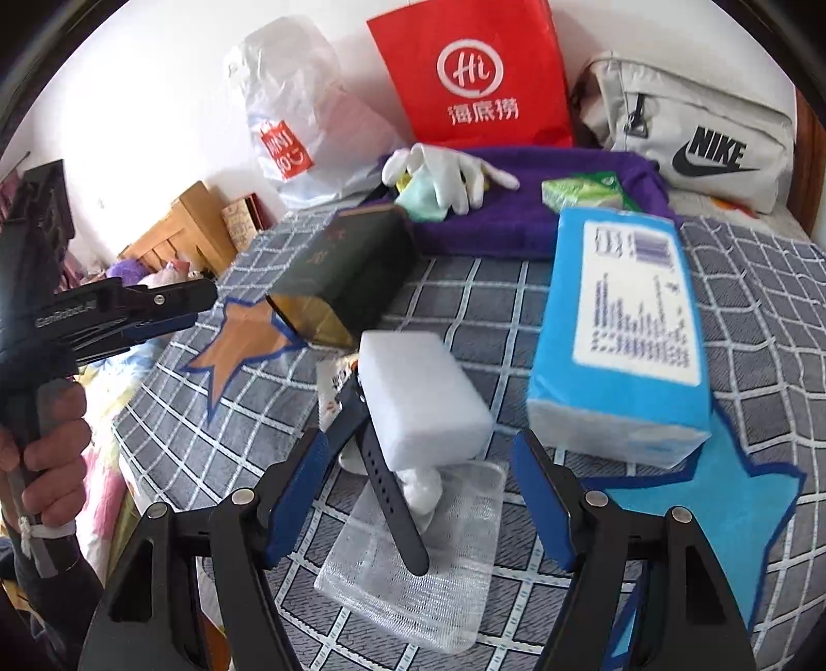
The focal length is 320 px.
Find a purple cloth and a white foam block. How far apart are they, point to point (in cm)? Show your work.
Purple cloth: pixel (514, 224), depth ≈ 23.1 cm
White foam block: pixel (431, 418), depth ≈ 13.8 cm
Gap across the image ≈ 14.8 cm
Depth gap = 23.1 - 13.8 = 9.3 cm
Distance = sqrt(gap across the image^2 + depth gap^2) = sqrt(14.8^2 + 9.3^2) = 17.5 cm
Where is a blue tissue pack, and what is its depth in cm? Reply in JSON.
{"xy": [618, 385], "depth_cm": 11.2}
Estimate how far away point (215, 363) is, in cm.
29.9
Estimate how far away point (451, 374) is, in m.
0.163
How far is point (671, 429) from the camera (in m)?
0.097
